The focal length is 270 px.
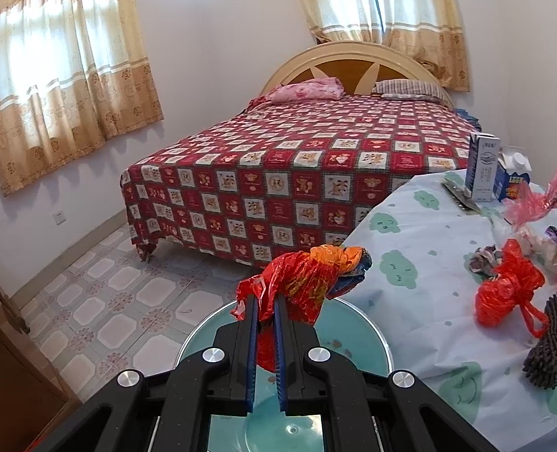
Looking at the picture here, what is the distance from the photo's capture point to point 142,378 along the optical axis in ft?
0.19

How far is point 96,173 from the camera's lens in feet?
5.73

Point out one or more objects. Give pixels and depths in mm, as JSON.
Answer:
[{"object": "crumpled red-orange wrapper", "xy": [304, 281], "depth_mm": 128}, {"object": "teal bin", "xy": [371, 343], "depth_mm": 261}]

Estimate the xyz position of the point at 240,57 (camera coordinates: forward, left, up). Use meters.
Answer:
(2.588, 0.395, 1.860)

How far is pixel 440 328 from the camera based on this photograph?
0.22 meters

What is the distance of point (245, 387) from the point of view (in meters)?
0.06

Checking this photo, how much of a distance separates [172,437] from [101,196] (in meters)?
2.26

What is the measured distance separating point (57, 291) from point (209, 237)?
122.4cm

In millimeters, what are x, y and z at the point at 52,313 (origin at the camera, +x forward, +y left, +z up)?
(1146, 1337, -508)

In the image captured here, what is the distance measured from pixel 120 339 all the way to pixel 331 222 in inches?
40.06

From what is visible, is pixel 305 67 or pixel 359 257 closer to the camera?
pixel 359 257

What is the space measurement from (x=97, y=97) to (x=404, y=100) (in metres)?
2.36

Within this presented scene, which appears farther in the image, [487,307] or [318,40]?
[318,40]

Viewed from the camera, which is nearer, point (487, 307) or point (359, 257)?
point (359, 257)

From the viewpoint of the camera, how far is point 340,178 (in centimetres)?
75.0

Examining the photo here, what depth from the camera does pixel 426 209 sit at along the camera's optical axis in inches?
16.45

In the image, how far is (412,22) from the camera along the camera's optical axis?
5.772ft

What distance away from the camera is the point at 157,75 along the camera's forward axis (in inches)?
82.23
